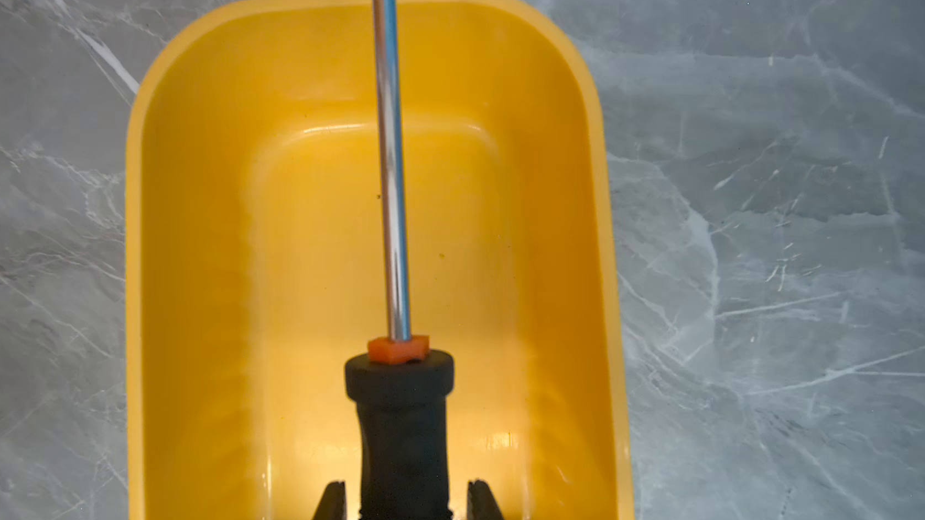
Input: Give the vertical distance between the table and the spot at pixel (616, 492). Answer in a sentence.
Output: Its height is 6.7 cm.
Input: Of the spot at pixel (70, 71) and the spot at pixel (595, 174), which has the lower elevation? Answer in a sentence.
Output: It's the spot at pixel (70, 71).
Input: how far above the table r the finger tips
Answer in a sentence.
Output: The tips are 9.4 cm up.
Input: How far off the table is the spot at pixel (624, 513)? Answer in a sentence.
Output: It's 6.7 cm up.
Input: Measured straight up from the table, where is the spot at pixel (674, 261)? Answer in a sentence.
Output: It's 0.0 cm up.
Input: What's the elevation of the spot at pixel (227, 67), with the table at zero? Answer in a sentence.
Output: Its height is 5.2 cm.
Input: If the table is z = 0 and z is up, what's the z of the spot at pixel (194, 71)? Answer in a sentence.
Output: Its height is 5.9 cm.
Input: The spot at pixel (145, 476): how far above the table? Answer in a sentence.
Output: Its height is 6.7 cm.
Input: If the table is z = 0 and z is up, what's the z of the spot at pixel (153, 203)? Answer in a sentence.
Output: Its height is 6.2 cm.
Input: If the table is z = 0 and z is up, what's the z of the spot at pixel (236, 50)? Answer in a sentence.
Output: It's 5.6 cm up.
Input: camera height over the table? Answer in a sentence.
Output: The camera is at 19.1 cm.
